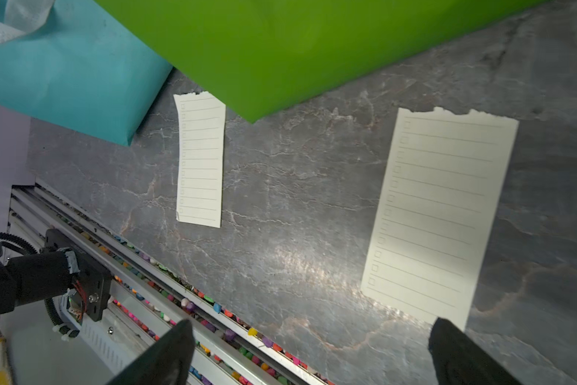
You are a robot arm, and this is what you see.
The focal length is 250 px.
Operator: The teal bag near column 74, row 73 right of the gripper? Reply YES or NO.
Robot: NO
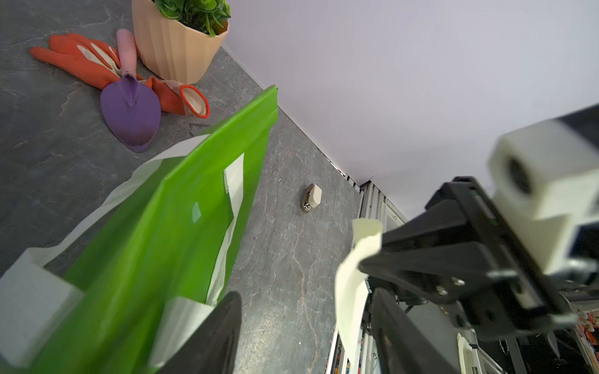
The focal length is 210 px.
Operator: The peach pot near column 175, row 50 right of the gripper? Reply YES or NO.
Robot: NO
